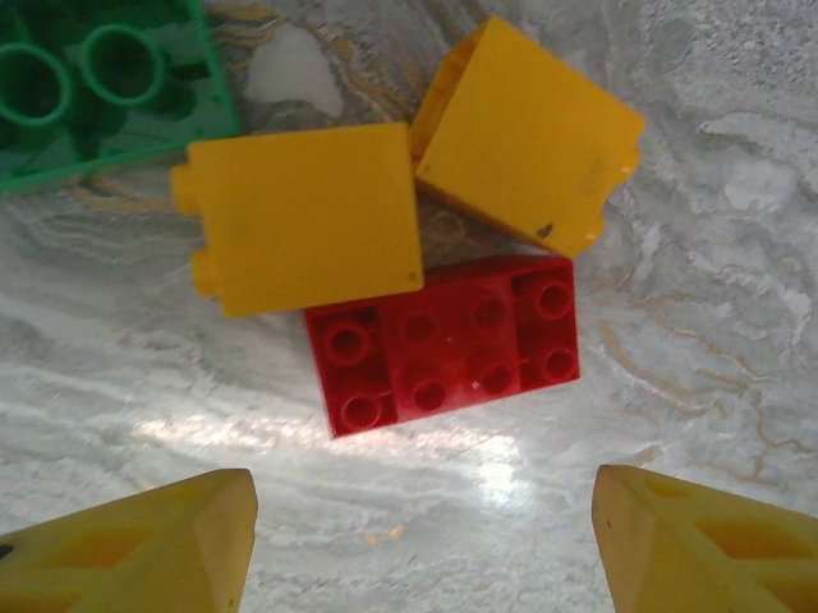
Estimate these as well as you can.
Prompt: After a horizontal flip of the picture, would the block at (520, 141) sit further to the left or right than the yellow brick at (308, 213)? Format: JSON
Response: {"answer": "left"}

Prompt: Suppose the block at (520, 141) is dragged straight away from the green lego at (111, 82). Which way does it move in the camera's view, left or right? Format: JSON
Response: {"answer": "right"}

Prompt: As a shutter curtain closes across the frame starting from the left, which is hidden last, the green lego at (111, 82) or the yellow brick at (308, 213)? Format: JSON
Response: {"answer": "the yellow brick"}

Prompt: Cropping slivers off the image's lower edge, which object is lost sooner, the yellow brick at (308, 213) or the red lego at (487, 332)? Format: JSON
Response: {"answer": "the red lego"}

